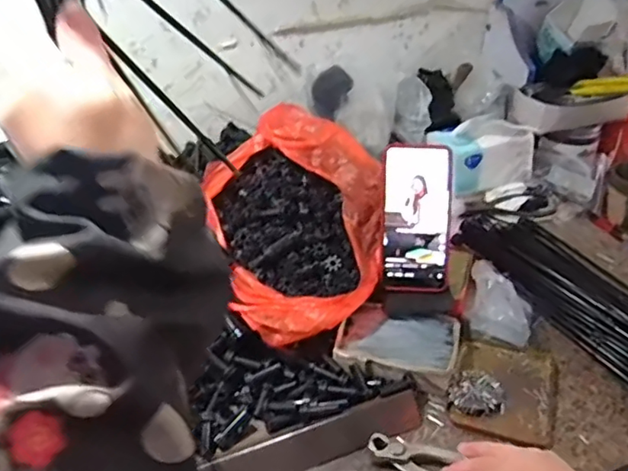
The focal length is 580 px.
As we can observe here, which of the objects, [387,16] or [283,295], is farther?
[387,16]

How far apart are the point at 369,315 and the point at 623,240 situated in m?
0.514

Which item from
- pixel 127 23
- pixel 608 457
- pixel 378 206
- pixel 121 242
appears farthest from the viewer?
pixel 127 23

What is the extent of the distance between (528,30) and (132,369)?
100.4cm

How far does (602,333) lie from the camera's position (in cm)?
63.0

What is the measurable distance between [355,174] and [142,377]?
0.498 metres

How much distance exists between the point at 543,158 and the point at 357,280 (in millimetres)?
477

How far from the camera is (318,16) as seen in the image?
89.1cm

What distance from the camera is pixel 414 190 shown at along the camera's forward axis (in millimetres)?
643

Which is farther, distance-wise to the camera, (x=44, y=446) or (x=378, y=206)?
(x=378, y=206)

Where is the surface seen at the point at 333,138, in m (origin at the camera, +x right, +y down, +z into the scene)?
(0.025, -0.122, 0.719)

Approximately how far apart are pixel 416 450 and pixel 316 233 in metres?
0.270

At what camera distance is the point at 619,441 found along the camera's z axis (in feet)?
1.824

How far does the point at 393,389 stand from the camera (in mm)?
590

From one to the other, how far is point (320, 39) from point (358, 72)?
3.28 inches

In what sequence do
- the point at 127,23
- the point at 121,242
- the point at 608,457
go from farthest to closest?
the point at 127,23, the point at 608,457, the point at 121,242

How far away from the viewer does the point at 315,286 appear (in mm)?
662

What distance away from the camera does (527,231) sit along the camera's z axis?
808mm

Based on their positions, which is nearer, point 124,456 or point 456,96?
point 124,456

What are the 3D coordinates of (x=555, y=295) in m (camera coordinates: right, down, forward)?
(0.291, 0.072, 0.679)

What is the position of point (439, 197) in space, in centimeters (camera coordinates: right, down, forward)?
(14.2, -4.4, 64.5)

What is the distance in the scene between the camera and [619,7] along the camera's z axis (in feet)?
3.034

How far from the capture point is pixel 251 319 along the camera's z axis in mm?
608
